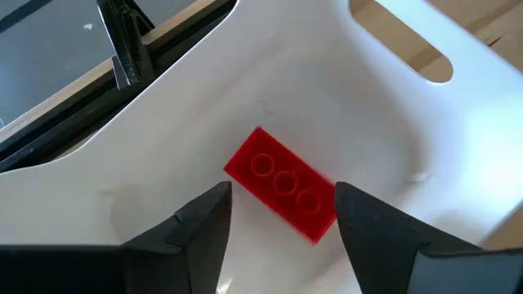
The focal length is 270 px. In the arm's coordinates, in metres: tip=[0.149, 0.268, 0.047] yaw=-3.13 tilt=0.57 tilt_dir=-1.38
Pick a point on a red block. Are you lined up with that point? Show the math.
Red block: at (281, 184)
Going straight down, the gripper lands at: (289, 197)
Error right in the image: about -0.005 m
Error up in the image: about 0.007 m
Image right, in the arm's axes = (cos(yaw), sin(yaw)) = (cos(-3.13), sin(-3.13)) = (-1.000, -0.012)
Image up, in the arm's axes = (-sin(yaw), cos(yaw)) = (0.012, -1.000)
Move = error right * image right + error up * image up = -0.005 * (-1.000, -0.012) + 0.007 * (0.012, -1.000) = (0.005, -0.007) m
New position = tip + move = (0.149, 0.268) + (0.005, -0.007) = (0.154, 0.261) m
Distance to move = sqrt(0.005^2 + (-0.007)^2) = 0.009 m
Lined up (within 0.02 m)? 0.009 < 0.02, so yes
